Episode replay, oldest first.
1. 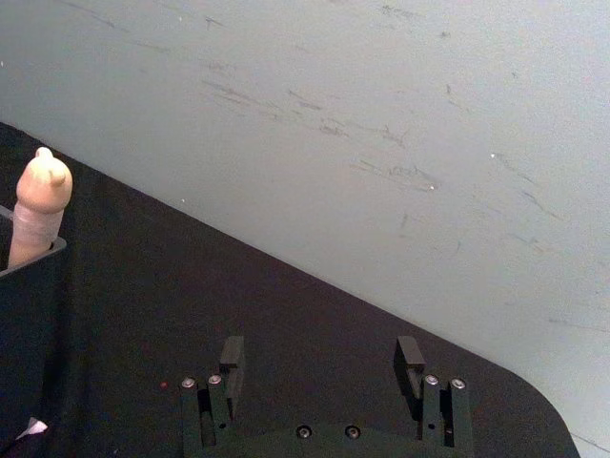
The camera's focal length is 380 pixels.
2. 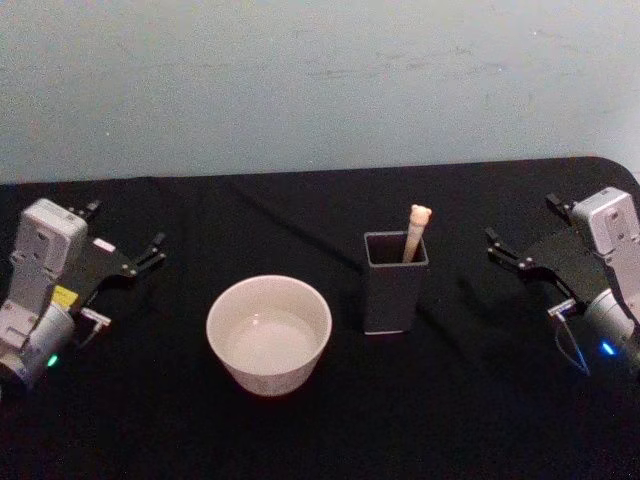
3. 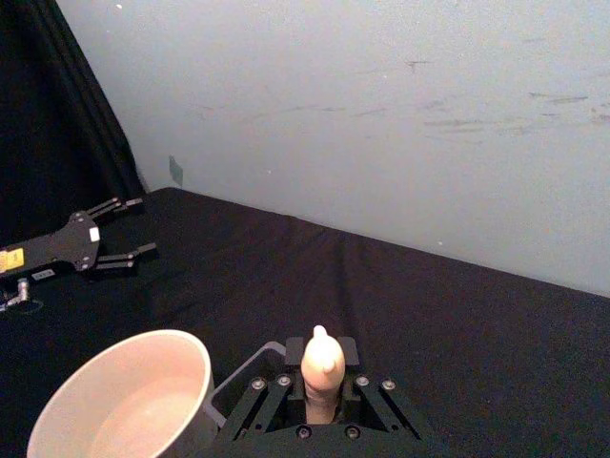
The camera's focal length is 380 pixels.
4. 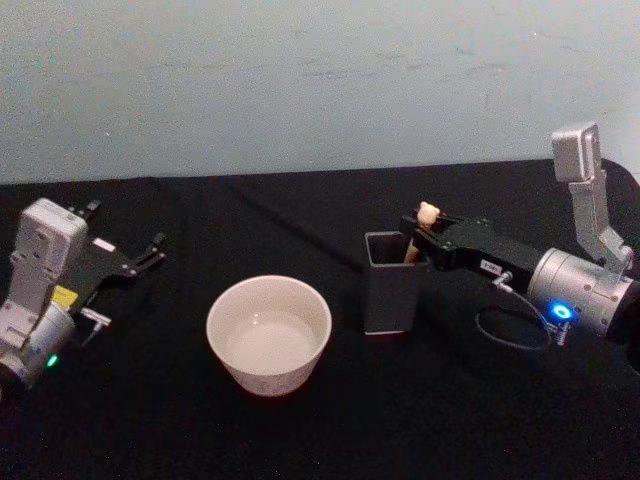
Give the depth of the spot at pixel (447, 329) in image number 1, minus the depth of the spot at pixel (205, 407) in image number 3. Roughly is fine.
0.25m.
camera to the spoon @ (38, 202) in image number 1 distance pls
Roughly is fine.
0.14m.
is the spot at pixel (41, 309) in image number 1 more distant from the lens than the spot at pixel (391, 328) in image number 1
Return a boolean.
False
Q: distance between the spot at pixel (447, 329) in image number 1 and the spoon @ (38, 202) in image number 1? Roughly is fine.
0.42m.
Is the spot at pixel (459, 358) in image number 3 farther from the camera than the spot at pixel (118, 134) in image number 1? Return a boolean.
False
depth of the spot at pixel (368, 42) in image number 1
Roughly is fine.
0.35m.
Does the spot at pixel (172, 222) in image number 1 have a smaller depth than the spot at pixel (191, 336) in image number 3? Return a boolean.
False
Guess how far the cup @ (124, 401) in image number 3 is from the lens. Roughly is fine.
0.33m.
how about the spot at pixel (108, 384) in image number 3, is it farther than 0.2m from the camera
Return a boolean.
True
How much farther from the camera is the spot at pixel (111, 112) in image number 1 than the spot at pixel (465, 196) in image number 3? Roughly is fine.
0.06m.
